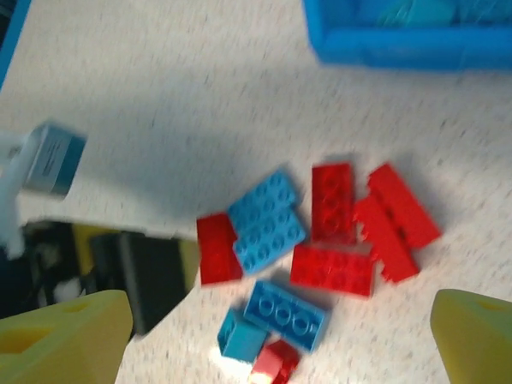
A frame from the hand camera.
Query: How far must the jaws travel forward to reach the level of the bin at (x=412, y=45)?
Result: 18.4 centimeters
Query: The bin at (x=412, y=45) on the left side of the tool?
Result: no
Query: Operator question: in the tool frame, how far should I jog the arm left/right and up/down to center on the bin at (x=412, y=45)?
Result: right by 9.4 centimeters; up by 5.4 centimeters
